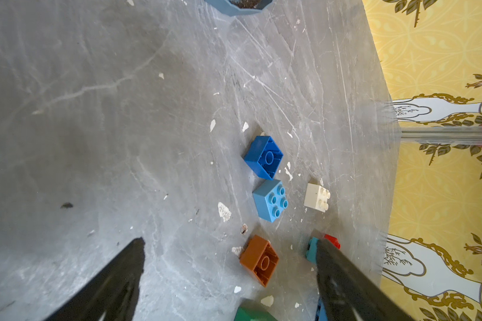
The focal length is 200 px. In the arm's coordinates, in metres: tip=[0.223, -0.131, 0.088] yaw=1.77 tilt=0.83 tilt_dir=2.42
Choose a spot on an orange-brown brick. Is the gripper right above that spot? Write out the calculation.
Orange-brown brick: at (260, 259)
Spot straight below the gripper: (160, 206)
Gap right in the picture ≈ 0.096 m
Gap up in the picture ≈ -0.067 m
Picture right, in the arm's axes = (cos(yaw), sin(yaw)) = (cos(1.77), sin(1.77)) = (-0.198, 0.980)
Picture up, in the arm's axes = (-sin(yaw), cos(yaw)) = (-0.980, -0.198)
Move = gap right × picture right + gap up × picture up = 0.096 × (-0.198, 0.980) + (-0.067) × (-0.980, -0.198) = (0.047, 0.107) m
New position = tip + move = (0.223, -0.131) + (0.047, 0.107) = (0.270, -0.024) m
Length of the move = √(0.047² + 0.107²) = 0.117 m
Lined up (within 0.02 m)? 0.117 ≥ 0.02, so no
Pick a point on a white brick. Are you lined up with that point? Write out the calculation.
White brick: at (316, 196)
Spot straight below the gripper: (160, 206)
Gap right in the picture ≈ 0.219 m
Gap up in the picture ≈ -0.031 m (measured parallel to the ground, though from here the point appears above the landing spot)
Picture right, in the arm's axes = (cos(yaw), sin(yaw)) = (cos(1.77), sin(1.77)) = (-0.198, 0.980)
Picture up, in the arm's axes = (-sin(yaw), cos(yaw)) = (-0.980, -0.198)
Move = gap right × picture right + gap up × picture up = 0.219 × (-0.198, 0.980) + (-0.031) × (-0.980, -0.198) = (-0.013, 0.221) m
New position = tip + move = (0.223, -0.131) + (-0.013, 0.221) = (0.210, 0.090) m
Length of the move = √((-0.013)² + 0.221²) = 0.221 m
Lined up (within 0.02 m)? 0.221 ≥ 0.02, so no
